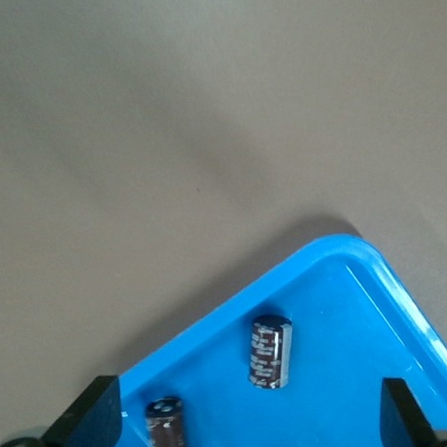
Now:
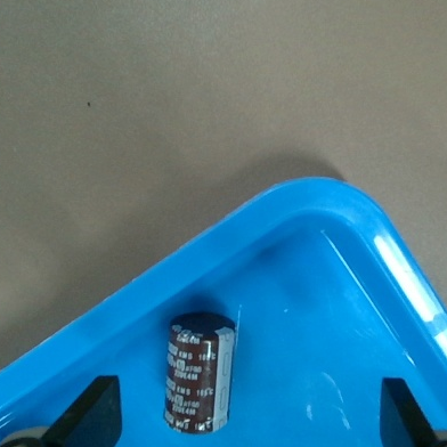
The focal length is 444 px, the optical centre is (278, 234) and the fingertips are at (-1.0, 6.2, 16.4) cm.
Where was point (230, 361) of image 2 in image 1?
[289, 344]
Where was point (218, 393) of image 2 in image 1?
[283, 364]
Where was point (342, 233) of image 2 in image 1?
[359, 268]
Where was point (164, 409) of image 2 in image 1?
[249, 374]
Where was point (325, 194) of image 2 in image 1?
[347, 247]
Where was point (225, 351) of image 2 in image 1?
[287, 338]
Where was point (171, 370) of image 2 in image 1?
[254, 350]
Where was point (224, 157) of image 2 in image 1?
[281, 219]
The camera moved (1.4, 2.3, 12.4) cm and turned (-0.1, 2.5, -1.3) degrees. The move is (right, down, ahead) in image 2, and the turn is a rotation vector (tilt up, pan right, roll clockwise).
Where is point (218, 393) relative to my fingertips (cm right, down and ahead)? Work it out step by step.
Match in image 1: (283, 364)
Lens distortion: small
Without the rotation = (283, 364) rotated by (0.1, -2.5, 1.3) degrees = (261, 363)
Shift in x = 261 − 218 = 43 px
Pixels from centre = 261 − 278 = -17 px
Depth = (focal length × move right − pixels from centre × move ahead) ÷ shift = (444 × 1.4 − (-17) × 12.4) ÷ 43 = (621.6 − (-210.8)) ÷ 43 = 832.4 ÷ 43 = 19.4 cm
Right of the camera = (x − centre x) × depth ÷ focal length = (218 − 278) × 19.4 ÷ 444 = -2.6 cm
Down from the camera = (y − centre y) × depth ÷ focal length = (393 − 234) × 19.4 ÷ 444 = 6.9 cm
Offset = (right, down, depth) − fingertips = (-2.6, 6.9, 19.4) − (-1.0, 6.2, 16.4) = (-1.6, 0.7, 3.0) cm
Is that point where the fingertips would close? no
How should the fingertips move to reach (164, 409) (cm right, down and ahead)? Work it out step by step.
Match in image 1: (249, 374)
Lens distortion: small
Without the rotation = (249, 374) rotated by (0.1, -2.5, 1.3) degrees = (226, 373)
Shift in x = 226 − 164 = 62 px
Pixels from centre = 226 − 278 = -52 px
Depth = (focal length × move right − pixels from centre × move ahead) ÷ shift = (444 × 1.4 − (-52) × 12.4) ÷ 62 = (621.6 − (-644.8)) ÷ 62 = 1266.4 ÷ 62 = 20.4 cm
Right of the camera = (x − centre x) × depth ÷ focal length = (164 − 278) × 20.4 ÷ 444 = -5.2 cm
Down from the camera = (y − centre y) × depth ÷ focal length = (409 − 234) × 20.4 ÷ 444 = 8.0 cm
Offset = (right, down, depth) − fingertips = (-5.2, 8.0, 20.4) − (-1.0, 6.2, 16.4) = (-4.2, 1.8, 4.0) cm
Is that point where the fingertips would close? no
